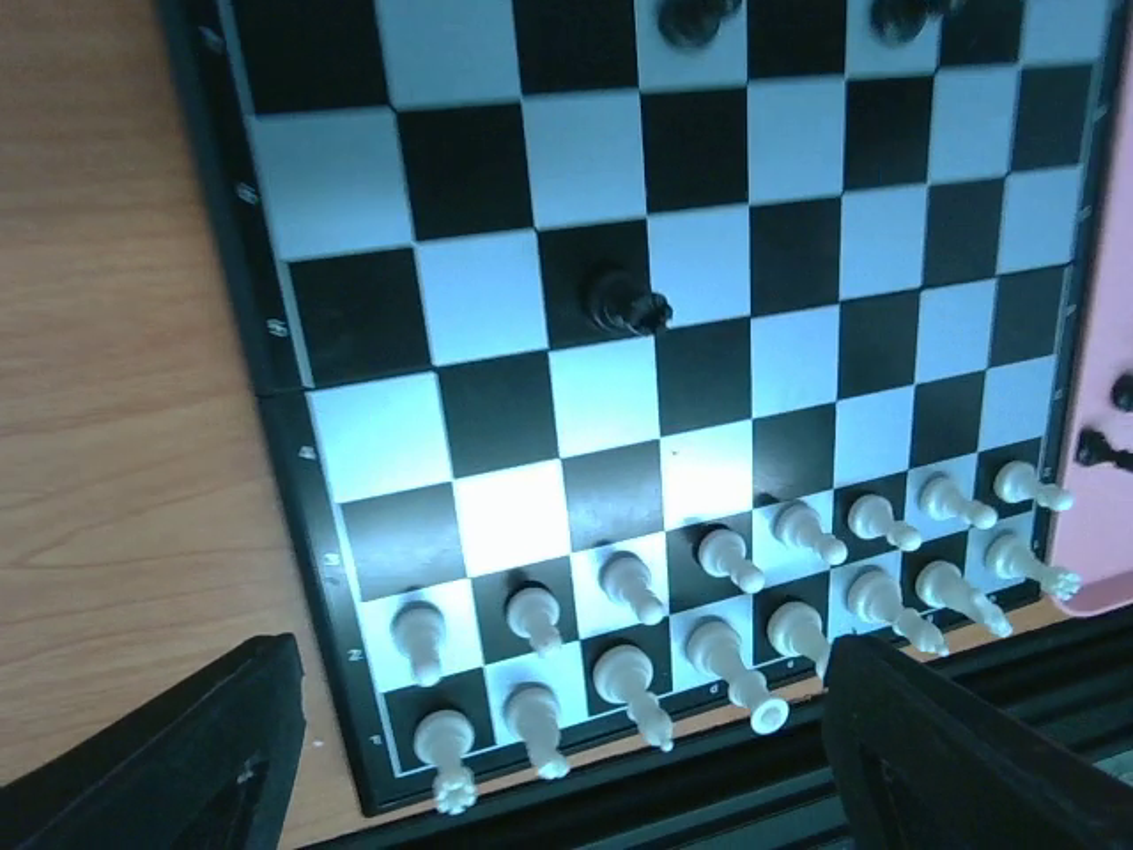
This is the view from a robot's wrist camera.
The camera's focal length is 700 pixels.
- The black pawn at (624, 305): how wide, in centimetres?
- 1.6 centimetres
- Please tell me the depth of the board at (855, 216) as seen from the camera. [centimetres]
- 20.8 centimetres
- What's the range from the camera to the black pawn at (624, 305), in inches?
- 7.1 inches
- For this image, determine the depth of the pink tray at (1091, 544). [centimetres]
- 30.9 centimetres
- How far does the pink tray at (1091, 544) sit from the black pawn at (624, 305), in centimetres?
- 27.0 centimetres
